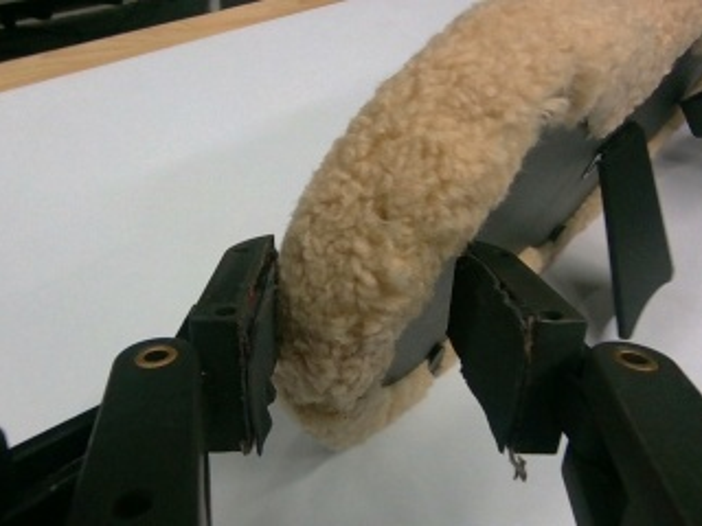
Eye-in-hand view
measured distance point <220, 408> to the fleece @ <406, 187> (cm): 4.7
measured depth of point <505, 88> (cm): 8.3
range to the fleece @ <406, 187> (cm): 8.1
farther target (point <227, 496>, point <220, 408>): point <227, 496>
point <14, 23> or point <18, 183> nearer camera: point <18, 183>
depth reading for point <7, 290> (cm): 18.8
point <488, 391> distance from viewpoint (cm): 8.7
